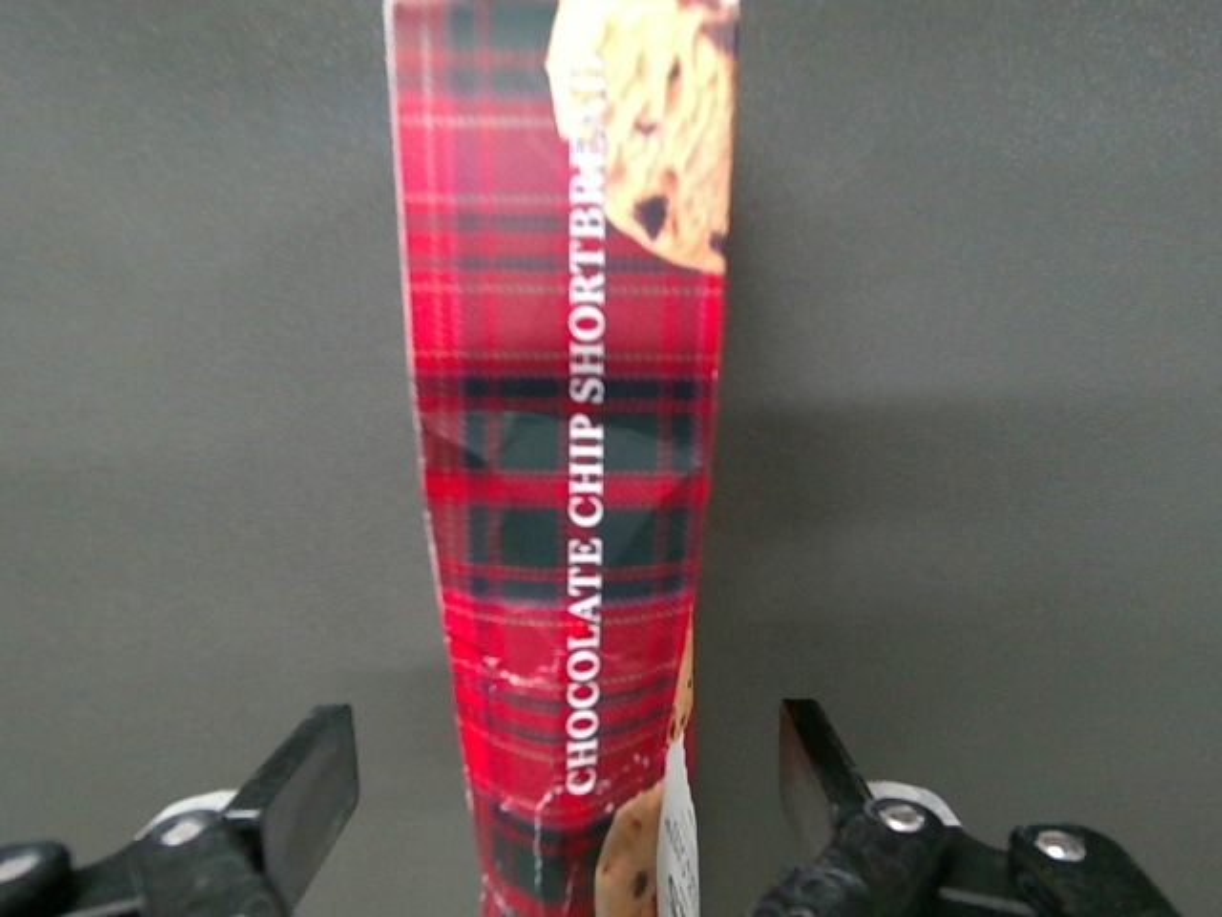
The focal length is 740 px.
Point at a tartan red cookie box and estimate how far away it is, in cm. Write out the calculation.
Pixel: (571, 480)
Edge pixels: (419, 458), (711, 458)
Apparent size = 711 - 419 = 292 px
Real size ≈ 3.4 cm
Distance = focal length × real size / apparent size = 740 × 3.4 / 292 = 8.6 cm
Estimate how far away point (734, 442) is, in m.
0.17
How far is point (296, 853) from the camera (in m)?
0.12
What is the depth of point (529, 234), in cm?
7.6
